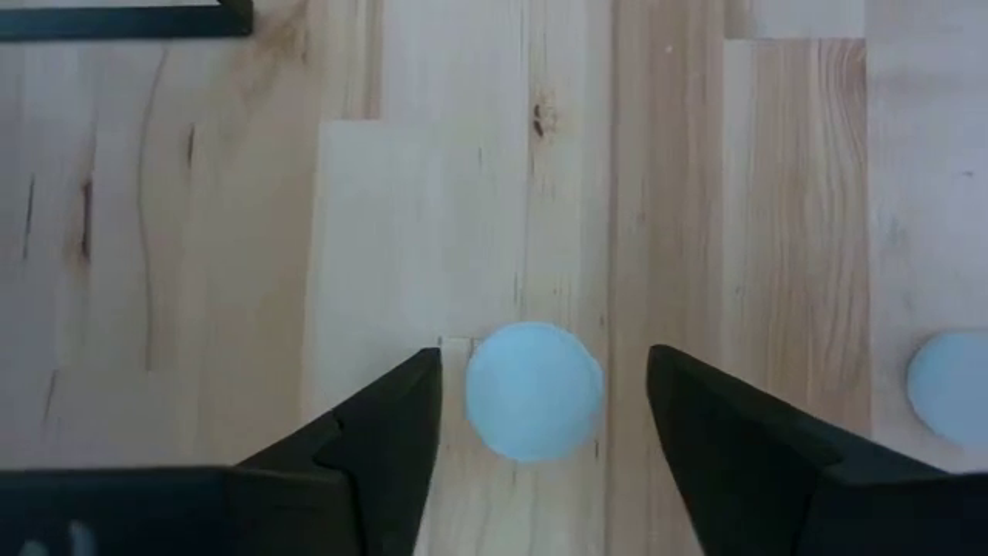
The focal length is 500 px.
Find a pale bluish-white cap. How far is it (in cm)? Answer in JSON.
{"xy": [531, 391], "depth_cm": 9.4}
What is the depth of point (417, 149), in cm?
16.4
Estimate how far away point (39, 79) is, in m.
0.18
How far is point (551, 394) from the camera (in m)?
0.09
